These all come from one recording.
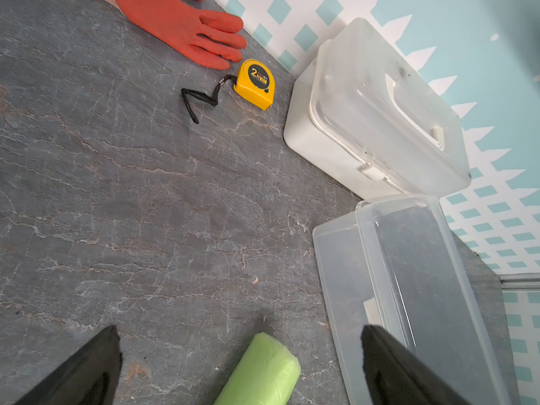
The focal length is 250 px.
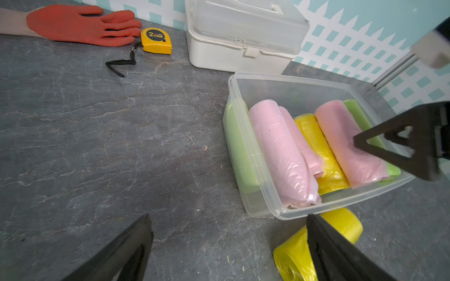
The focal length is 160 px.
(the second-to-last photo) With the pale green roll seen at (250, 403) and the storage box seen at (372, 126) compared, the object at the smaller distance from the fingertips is the pale green roll.
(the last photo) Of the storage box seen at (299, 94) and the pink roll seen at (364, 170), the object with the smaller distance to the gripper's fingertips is the pink roll.
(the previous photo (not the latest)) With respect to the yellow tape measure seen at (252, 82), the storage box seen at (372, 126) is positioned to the right in the frame.
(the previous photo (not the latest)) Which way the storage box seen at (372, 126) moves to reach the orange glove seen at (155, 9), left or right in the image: left.
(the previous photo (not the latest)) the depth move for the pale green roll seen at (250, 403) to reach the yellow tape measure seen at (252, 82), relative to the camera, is farther
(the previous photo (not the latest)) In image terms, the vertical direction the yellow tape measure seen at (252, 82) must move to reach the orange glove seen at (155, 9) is up.
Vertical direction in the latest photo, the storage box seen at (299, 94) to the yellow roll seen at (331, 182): down.
